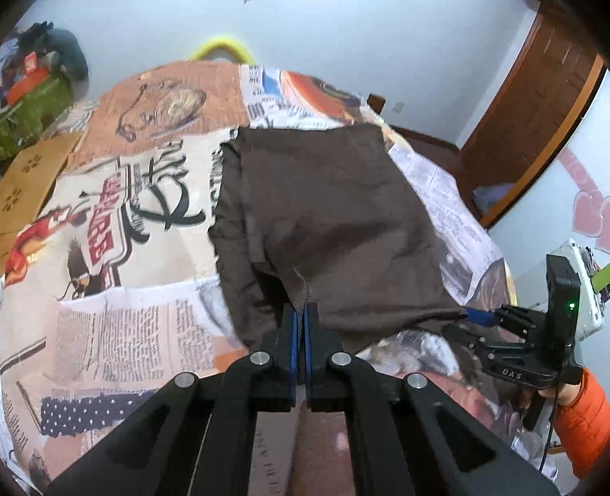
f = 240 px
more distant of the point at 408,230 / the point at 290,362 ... the point at 408,230
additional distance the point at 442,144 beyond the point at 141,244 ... 66.2 inches
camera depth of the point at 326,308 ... 7.7 inches
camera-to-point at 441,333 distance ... 8.4 inches
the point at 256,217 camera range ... 9.5 inches
